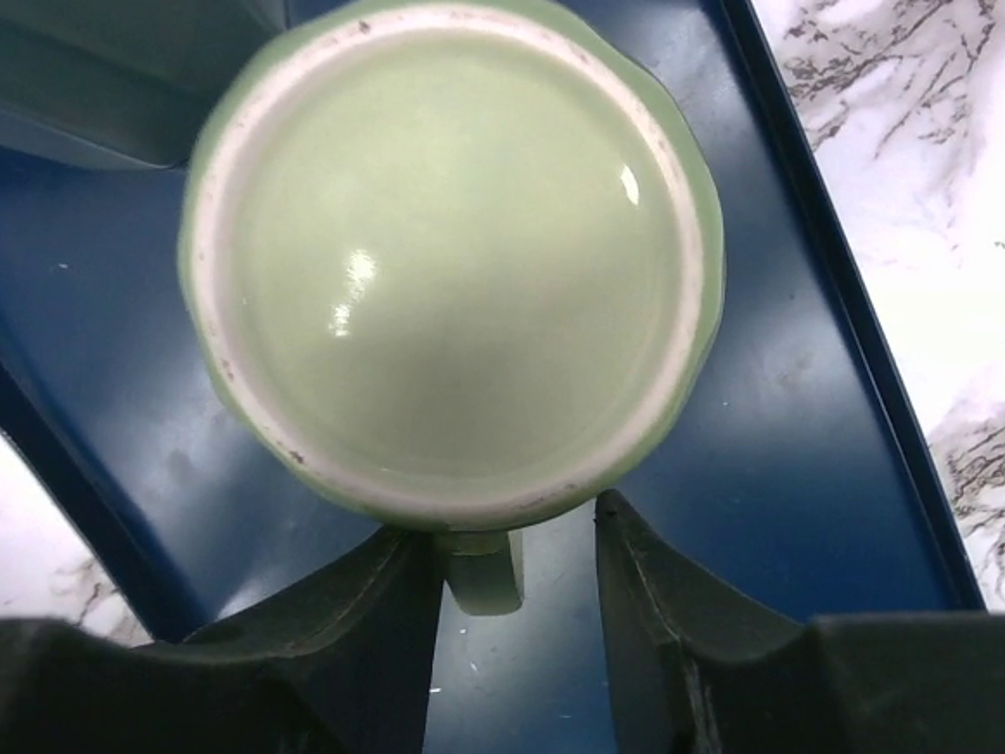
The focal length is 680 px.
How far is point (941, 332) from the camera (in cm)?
19.1
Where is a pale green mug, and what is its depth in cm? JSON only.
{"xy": [452, 246], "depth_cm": 9.5}
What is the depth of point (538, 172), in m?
0.093
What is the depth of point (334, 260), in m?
0.095
